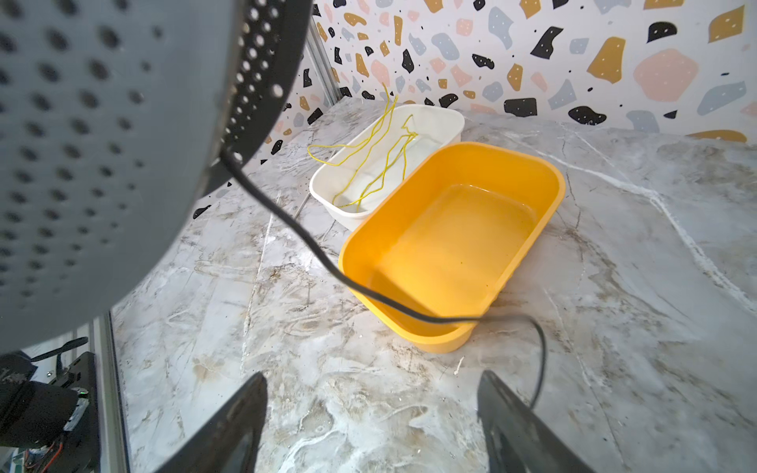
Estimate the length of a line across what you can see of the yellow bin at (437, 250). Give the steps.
Real size ≈ 21.5 cm
Edge pixels: (399, 301), (502, 148)
Size in pixels = √((502 - 399)² + (301 - 148)²) = 184 px
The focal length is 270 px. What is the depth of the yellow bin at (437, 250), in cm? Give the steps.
Distance = focal length × real size / size in pixels = 270 × 21.5 / 184 = 31.5 cm
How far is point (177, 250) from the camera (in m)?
0.551
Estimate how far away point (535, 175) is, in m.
0.306
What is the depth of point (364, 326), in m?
0.315
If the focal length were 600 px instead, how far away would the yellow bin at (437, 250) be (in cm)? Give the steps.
Distance = focal length × real size / size in pixels = 600 × 21.5 / 184 = 70.1 cm
